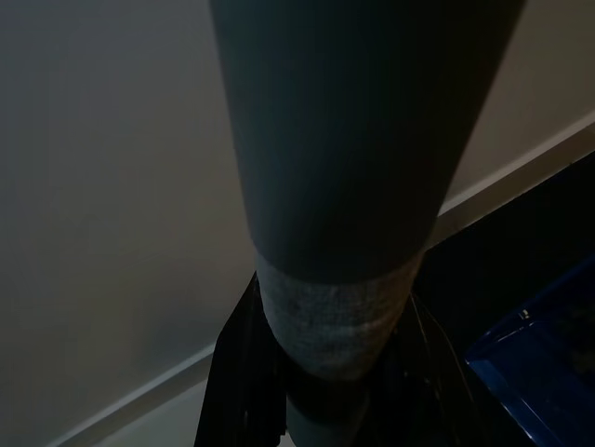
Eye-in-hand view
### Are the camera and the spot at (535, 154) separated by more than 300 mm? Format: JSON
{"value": true}

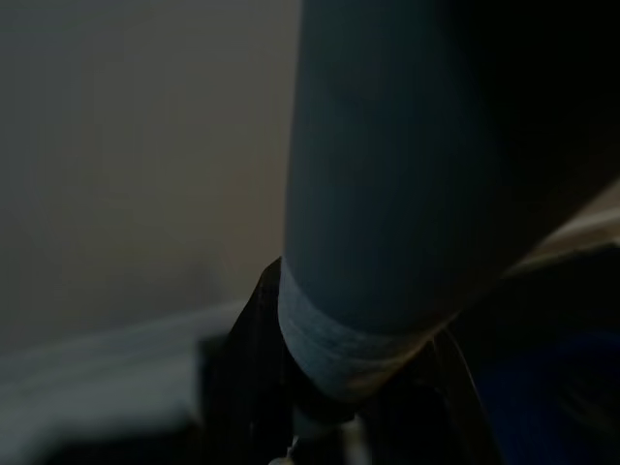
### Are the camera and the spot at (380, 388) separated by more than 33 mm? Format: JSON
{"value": true}

